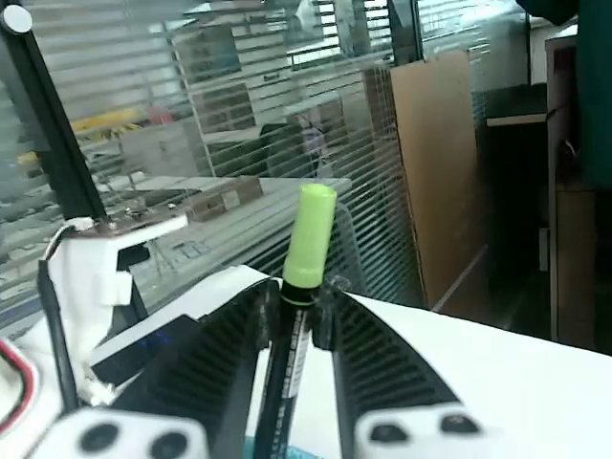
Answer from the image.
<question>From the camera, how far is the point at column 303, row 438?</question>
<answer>about 37.6 centimetres</answer>
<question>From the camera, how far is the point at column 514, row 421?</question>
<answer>about 35.0 centimetres</answer>
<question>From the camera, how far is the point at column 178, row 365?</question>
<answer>about 9.5 centimetres</answer>
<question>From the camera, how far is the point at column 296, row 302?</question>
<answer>about 12.5 centimetres</answer>
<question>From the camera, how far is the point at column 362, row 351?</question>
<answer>about 10.1 centimetres</answer>
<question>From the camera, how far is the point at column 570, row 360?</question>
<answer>about 39.6 centimetres</answer>
